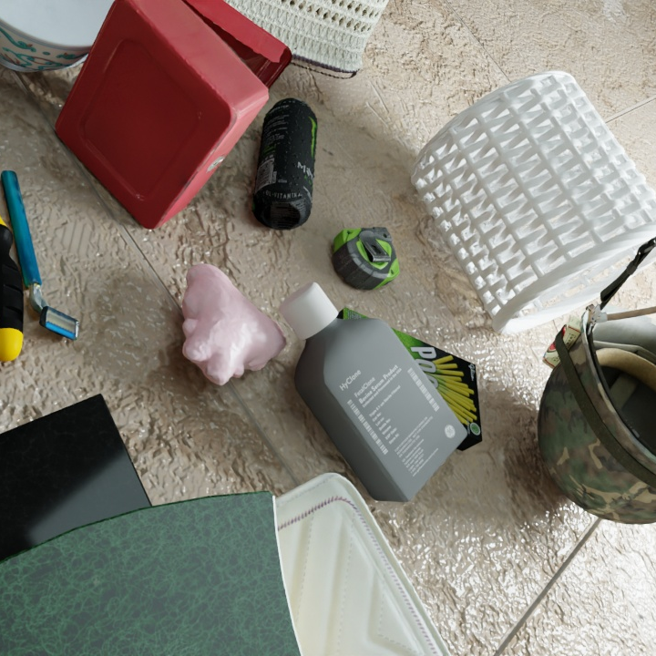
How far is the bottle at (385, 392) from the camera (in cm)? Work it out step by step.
Edge pixels: (294, 292), (428, 480)
Real size across the line of sight ~ 18.1 cm
Apparent size = sqrt((428 - 294)**2 + (480 - 292)**2) = 231 px
Focal length ~ 840 px
Depth = focal length * real size / apparent size = 840 * 18.1 / 231 = 65.8 cm
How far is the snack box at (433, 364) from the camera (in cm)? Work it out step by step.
Edge pixels: (344, 307), (471, 446)
Real size across the line of sight ~ 16.5 cm
Apparent size = sqrt((471 - 344)**2 + (446 - 307)**2) = 188 px
Depth = focal length * real size / apparent size = 840 * 16.5 / 188 = 73.7 cm
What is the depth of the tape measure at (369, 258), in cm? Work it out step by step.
Edge pixels: (331, 262), (398, 262)
Real size across the line of sight ~ 6.3 cm
Apparent size = 398 - 331 = 67 px
Depth = focal length * real size / apparent size = 840 * 6.3 / 67 = 79.0 cm
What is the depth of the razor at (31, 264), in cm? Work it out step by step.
Edge pixels: (1, 173), (71, 339)
Real size across the line of sight ~ 13.1 cm
Apparent size = sqrt((71 - 1)**2 + (339 - 173)**2) = 180 px
Depth = focal length * real size / apparent size = 840 * 13.1 / 180 = 61.1 cm
